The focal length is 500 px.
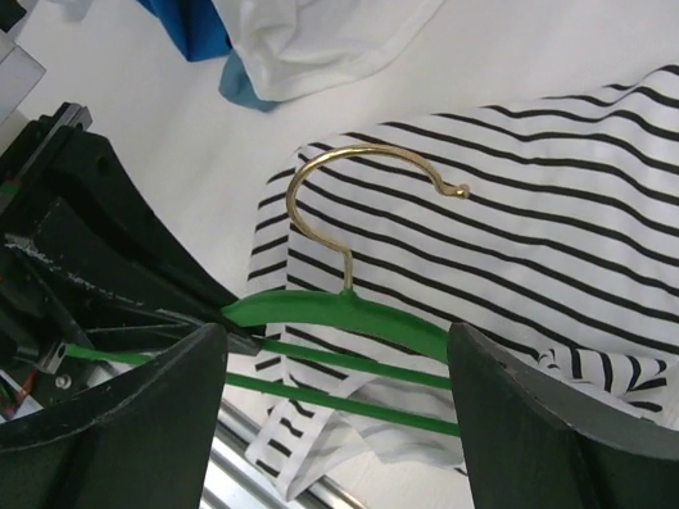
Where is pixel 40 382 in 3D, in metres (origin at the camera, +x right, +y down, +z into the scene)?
(-0.284, 0.122, 0.476)

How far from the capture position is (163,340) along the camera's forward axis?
0.241m

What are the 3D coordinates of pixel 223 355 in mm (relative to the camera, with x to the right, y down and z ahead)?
(-33, 29, 143)

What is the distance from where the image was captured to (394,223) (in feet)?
1.265

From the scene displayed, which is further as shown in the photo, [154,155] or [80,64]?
[80,64]

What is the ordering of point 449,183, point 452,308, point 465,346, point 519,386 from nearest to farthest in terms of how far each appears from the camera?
point 519,386 < point 465,346 < point 452,308 < point 449,183

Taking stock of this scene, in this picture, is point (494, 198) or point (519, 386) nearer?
point (519, 386)

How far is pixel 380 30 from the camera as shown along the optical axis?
0.435 metres

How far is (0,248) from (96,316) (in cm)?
6.3

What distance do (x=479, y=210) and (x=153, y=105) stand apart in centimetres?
34.2

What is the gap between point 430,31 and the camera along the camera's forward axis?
426mm

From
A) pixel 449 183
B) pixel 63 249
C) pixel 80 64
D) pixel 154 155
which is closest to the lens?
pixel 63 249

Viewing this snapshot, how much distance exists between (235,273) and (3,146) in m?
0.270

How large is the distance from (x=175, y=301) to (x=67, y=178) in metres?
0.066

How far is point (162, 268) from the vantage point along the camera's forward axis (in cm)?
22.0

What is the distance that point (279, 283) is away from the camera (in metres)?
0.417

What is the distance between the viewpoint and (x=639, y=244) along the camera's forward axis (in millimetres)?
308

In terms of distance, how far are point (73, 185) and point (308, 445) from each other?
278 mm

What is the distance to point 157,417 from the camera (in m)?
0.092

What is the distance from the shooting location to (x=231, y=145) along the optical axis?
469 millimetres

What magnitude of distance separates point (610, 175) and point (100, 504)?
33.1cm

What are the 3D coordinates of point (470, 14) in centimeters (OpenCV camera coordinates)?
(10.9, -19.9, 41.7)

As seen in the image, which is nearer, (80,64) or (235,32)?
(235,32)
